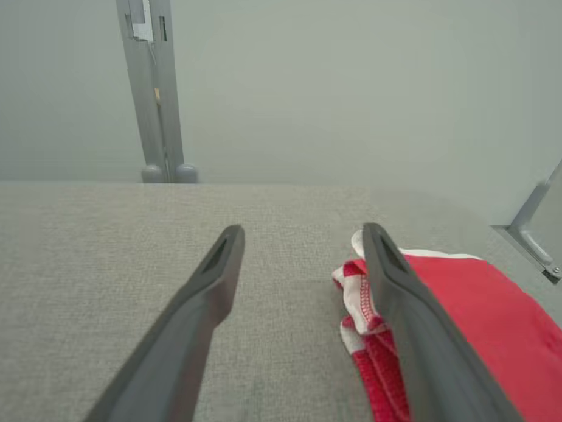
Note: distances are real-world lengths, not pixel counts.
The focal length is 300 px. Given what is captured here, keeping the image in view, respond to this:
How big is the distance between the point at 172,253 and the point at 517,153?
862mm

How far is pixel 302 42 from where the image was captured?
0.521 m

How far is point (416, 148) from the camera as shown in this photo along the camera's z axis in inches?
26.72

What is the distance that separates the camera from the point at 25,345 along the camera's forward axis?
174 millimetres

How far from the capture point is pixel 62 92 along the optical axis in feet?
1.654

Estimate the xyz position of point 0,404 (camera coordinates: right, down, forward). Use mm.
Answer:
(-143, 98, 149)

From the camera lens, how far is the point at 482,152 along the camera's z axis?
71.4 centimetres

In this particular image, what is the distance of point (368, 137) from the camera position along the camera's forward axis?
64.6 centimetres

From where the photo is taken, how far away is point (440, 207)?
1.304 feet

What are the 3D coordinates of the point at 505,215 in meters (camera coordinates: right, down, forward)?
(0.664, 0.015, 0.855)

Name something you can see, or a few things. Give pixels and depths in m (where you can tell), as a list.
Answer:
- garment (486, 325)
- metal post (151, 88): 0.529 m

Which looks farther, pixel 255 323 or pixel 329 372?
pixel 255 323

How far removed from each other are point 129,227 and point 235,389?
17.4 centimetres

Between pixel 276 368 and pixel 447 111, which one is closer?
pixel 276 368

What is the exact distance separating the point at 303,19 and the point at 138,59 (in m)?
0.284

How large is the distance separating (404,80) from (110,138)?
577 millimetres

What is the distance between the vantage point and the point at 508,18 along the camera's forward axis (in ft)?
1.783

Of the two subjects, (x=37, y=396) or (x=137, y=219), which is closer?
(x=37, y=396)
